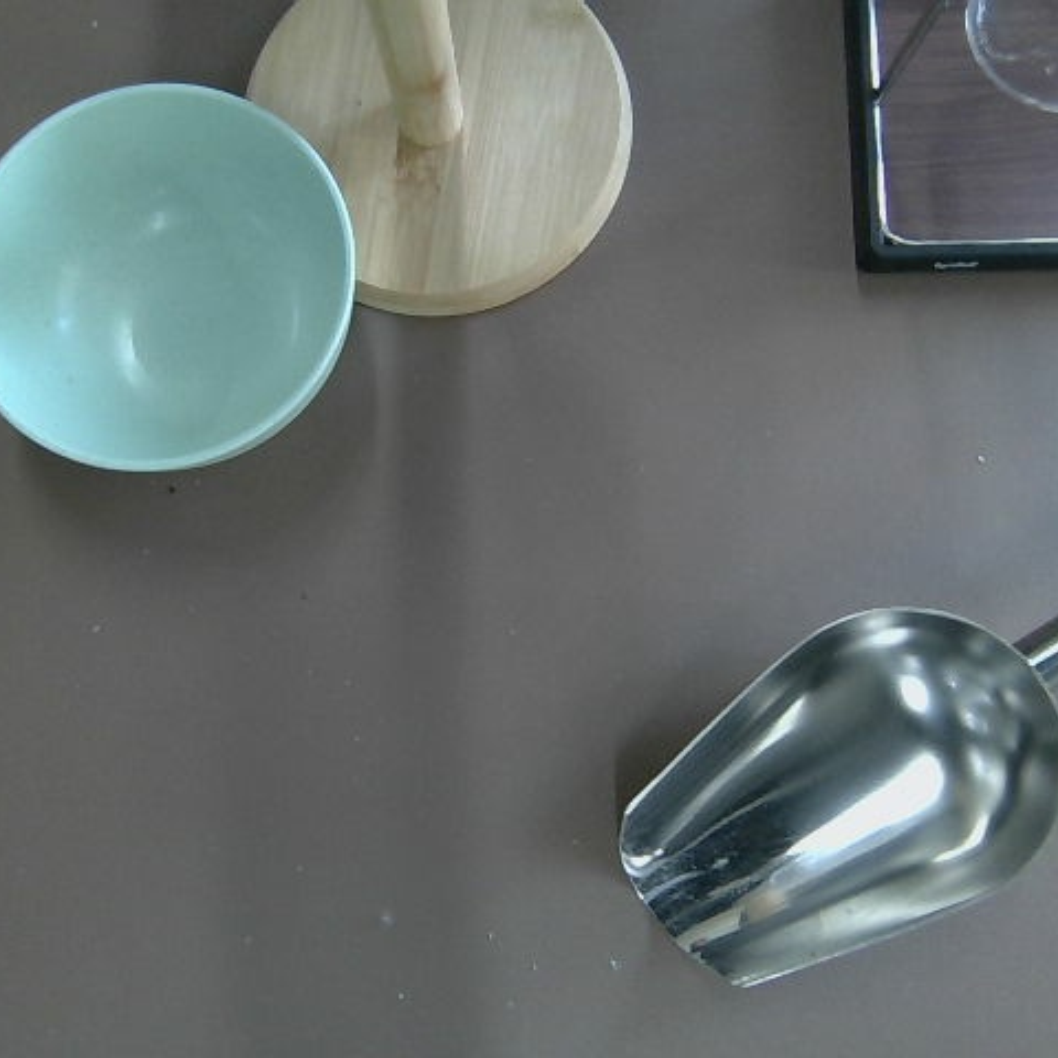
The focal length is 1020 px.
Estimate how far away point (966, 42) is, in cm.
39.1
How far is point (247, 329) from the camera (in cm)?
37.8
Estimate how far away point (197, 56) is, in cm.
40.6
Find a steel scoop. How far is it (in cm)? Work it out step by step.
Location: (882, 781)
Endpoints: (879, 610), (996, 887)
Size in the image = sqrt((996 - 879)**2 + (887 - 610)**2) = 301 px
Actual size ~ 9.3 cm
Depth = focal length * actual size / size in the image = 1020 * 9.3 / 301 = 31.5 cm
